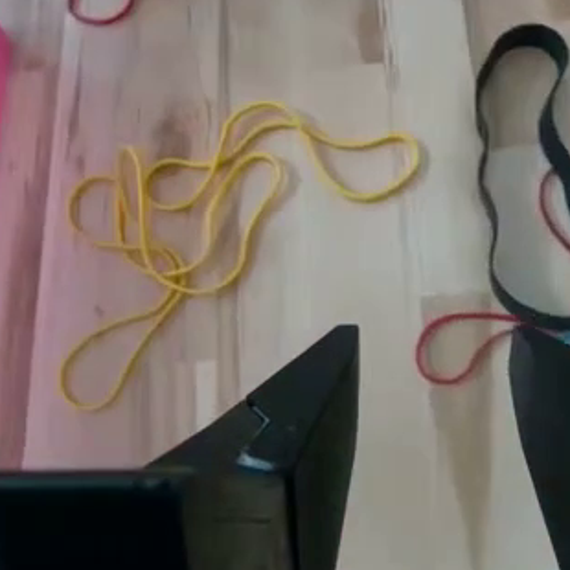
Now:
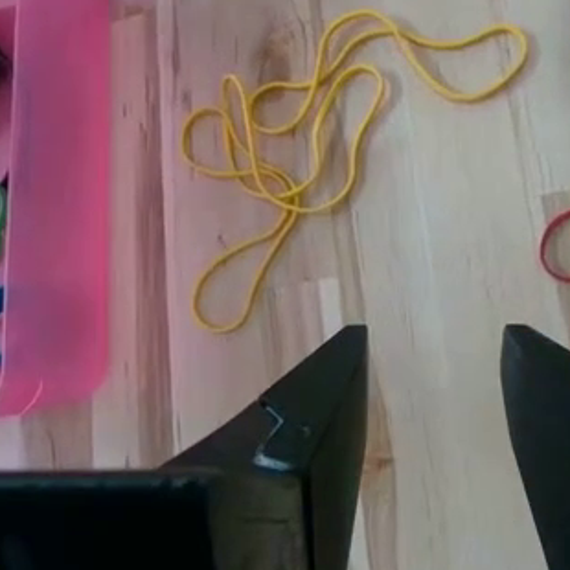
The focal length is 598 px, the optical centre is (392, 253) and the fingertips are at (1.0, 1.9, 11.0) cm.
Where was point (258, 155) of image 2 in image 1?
[149, 230]
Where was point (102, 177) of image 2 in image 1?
out of view
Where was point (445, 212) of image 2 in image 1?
[330, 305]
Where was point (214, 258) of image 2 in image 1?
[89, 331]
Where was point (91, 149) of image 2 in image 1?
out of view
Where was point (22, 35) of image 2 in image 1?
out of view
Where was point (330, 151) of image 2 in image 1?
[222, 234]
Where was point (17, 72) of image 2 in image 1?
out of view
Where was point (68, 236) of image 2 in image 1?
out of view
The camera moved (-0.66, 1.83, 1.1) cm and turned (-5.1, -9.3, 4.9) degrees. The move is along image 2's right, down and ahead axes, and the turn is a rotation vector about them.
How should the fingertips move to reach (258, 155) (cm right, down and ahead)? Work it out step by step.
Same point in image 1: (149, 230)
Lens distortion: small
With the camera's turn undone = (149, 230) rotated by (5.1, 9.3, -4.9) degrees = (252, 195)
Disparity in y = 195 - 155 = 40 px
Pixels from centre = 195 - 253 = -58 px
Depth = (focal length * move down - pixels from centre * move ahead) / disparity = (598 * 1.83 - (-58) * 1.1) / 40 = (1094.34 - (-63.8)) / 40 = 1158.14 / 40 = 29.0 cm
Right of the camera = (x - centre x) * depth / focal length = (258 - 392) * 29.0 / 598 = -6.5 cm
Down from the camera = (y - centre y) * depth / focal length = (155 - 253) * 29.0 / 598 = -4.8 cm
From the fingertips = (right, down, depth) - fingertips = (-6.5, -4.8, 29.0) - (1.0, 1.9, 11.0) = (-7.5, -6.7, 18.0) cm
Would closing now pinch that exact spot? no
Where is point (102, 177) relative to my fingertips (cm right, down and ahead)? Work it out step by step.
Same point in image 1: out of view, so can't triangulate
Depth: about 31.0 cm
Right of the camera: about -15.2 cm
Down from the camera: about -4.0 cm
From the fingertips = (right, down, depth) - fingertips = (-15.2, -4.0, 31.0) - (1.0, 1.9, 11.0) = (-16.2, -5.9, 20.0) cm
Would closing now pinch that exact spot? no
